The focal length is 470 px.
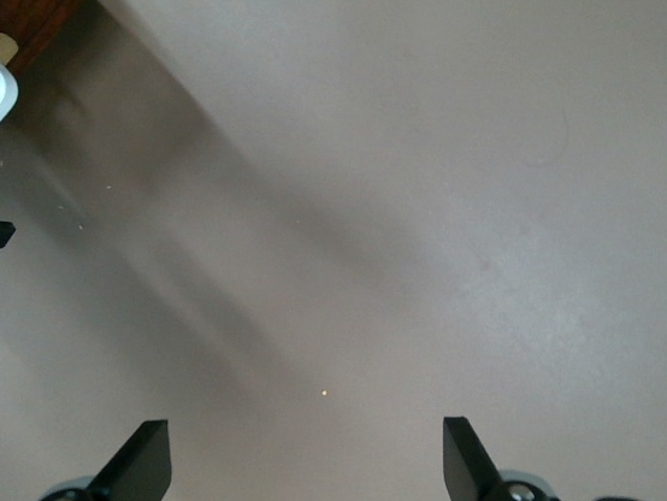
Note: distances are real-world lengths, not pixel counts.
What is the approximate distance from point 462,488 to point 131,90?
49.2 cm

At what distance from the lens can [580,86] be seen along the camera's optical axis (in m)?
0.411

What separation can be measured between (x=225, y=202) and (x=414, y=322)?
22.2cm

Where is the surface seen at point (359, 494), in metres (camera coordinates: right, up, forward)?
(0.026, -0.246, 0.464)

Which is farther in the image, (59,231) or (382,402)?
(59,231)

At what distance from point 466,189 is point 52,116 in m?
0.440

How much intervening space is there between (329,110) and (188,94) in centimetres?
14.7

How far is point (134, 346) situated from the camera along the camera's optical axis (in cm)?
49.7

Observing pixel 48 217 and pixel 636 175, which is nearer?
pixel 636 175

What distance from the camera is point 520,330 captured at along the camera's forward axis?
16.98 inches

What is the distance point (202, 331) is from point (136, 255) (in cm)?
10.7

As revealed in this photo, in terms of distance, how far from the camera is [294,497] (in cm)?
47.5

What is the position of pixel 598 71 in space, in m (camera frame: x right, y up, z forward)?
(0.234, 0.158, 0.408)

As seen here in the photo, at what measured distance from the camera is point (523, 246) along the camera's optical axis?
427 millimetres

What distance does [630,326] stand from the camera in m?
0.415

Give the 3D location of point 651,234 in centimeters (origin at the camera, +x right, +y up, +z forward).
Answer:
(28.3, 1.4, 40.8)

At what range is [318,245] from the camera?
45.8 cm

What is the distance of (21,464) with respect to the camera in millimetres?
529

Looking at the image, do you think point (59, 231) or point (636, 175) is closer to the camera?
point (636, 175)

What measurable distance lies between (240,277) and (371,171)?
0.553ft

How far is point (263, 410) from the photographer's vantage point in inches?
18.76
